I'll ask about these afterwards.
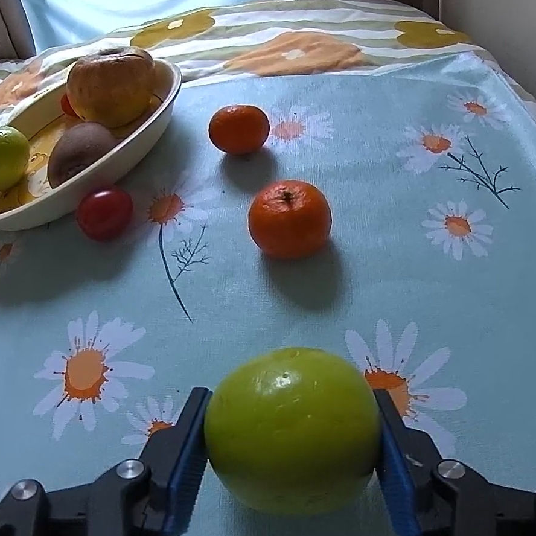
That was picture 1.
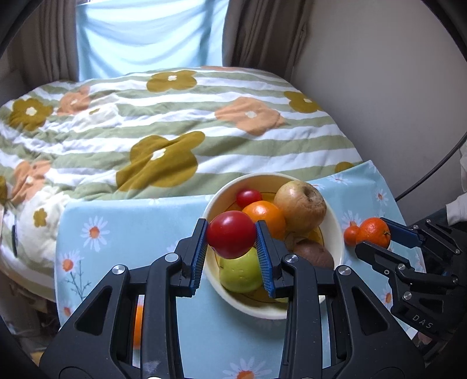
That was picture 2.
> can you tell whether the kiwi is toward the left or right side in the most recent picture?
right
